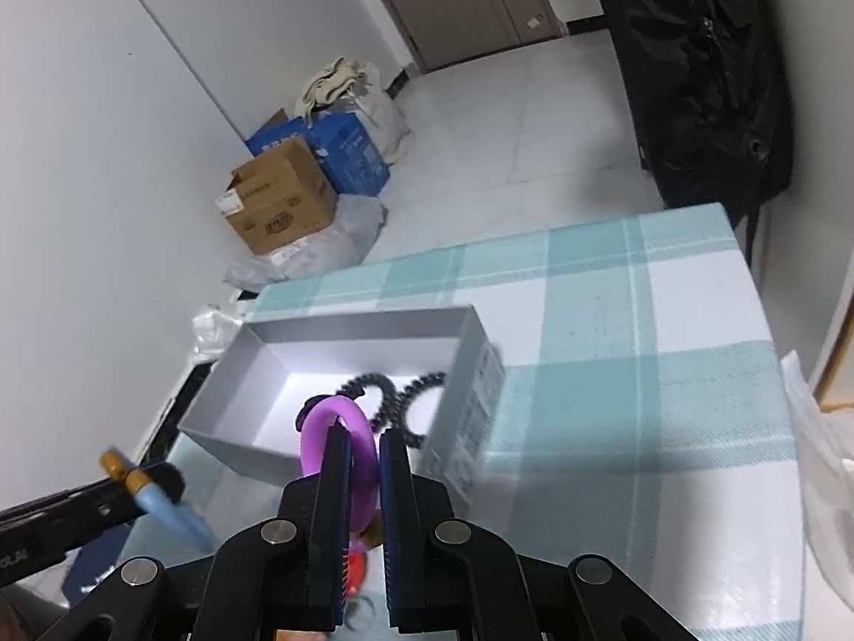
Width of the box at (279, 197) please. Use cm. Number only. 28.8
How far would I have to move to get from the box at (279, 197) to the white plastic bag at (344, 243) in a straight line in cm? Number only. 21.5
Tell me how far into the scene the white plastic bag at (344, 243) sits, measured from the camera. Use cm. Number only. 118.7
